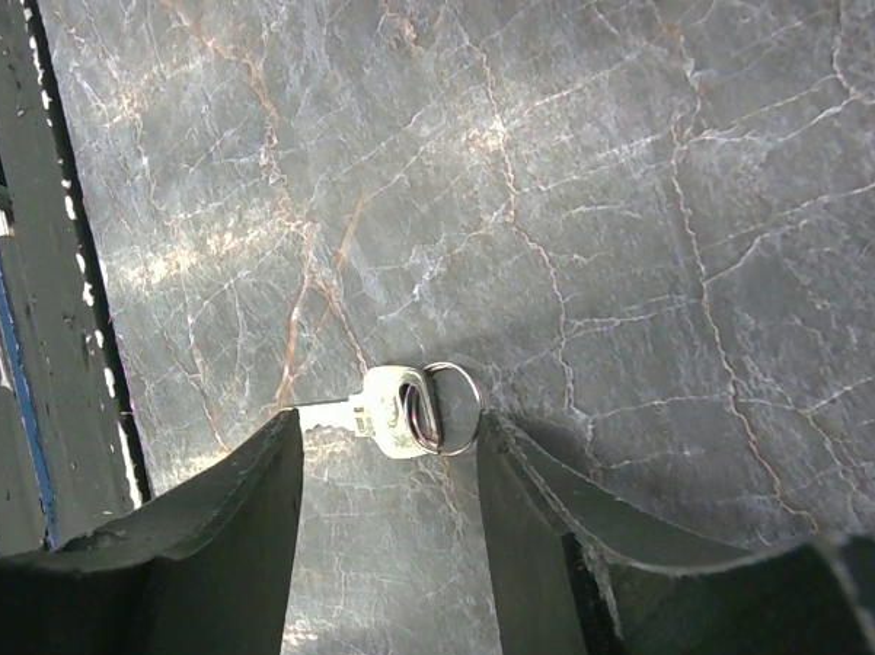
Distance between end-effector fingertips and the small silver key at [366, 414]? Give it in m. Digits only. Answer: 0.021
